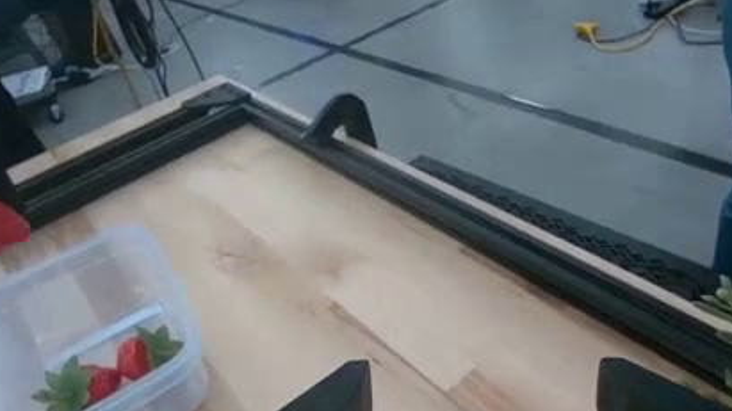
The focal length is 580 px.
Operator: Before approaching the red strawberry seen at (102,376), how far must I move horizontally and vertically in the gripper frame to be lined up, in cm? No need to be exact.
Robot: The in-plane displacement from the gripper axis to the red strawberry seen at (102,376) amounts to 21 centimeters left and 12 centimeters down.
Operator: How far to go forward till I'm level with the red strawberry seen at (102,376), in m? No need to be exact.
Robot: The red strawberry seen at (102,376) is 0.20 meters ahead.
